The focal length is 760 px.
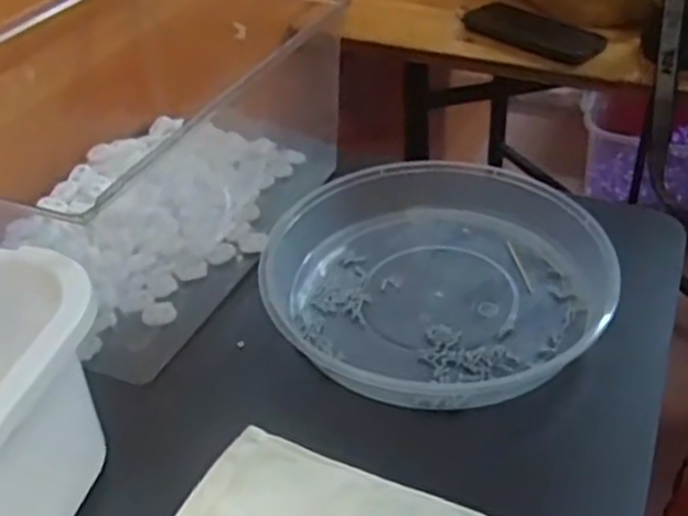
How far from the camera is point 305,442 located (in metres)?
0.482

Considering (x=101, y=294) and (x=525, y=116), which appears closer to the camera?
(x=101, y=294)

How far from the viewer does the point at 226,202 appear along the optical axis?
619 mm

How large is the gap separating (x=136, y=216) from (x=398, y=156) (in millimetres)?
851

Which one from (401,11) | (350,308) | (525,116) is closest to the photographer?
(350,308)

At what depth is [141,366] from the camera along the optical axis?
49.9 centimetres

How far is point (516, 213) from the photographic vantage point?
0.583 meters

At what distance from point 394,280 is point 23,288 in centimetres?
24.0

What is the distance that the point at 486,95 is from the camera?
1.169 m

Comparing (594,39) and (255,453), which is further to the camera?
(594,39)

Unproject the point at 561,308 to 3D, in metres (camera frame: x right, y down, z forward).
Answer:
(0.151, 0.035, 0.514)

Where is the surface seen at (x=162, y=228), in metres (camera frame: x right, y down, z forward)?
(-0.135, -0.022, 0.595)

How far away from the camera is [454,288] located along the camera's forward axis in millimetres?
534

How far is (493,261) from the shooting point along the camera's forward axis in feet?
1.835

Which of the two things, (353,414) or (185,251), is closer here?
(353,414)

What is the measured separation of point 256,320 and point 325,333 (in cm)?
4.8

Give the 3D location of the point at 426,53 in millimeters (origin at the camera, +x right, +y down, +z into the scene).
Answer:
(98, -241, 901)

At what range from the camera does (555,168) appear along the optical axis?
7.074 ft

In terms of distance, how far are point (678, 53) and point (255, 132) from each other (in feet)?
1.515

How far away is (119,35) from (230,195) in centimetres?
19.2

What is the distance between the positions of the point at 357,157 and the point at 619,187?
78.0 centimetres

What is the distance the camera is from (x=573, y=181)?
6.981 feet

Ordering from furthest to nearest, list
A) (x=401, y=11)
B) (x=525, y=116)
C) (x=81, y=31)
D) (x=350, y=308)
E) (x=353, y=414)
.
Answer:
(x=525, y=116) > (x=401, y=11) > (x=81, y=31) > (x=350, y=308) > (x=353, y=414)
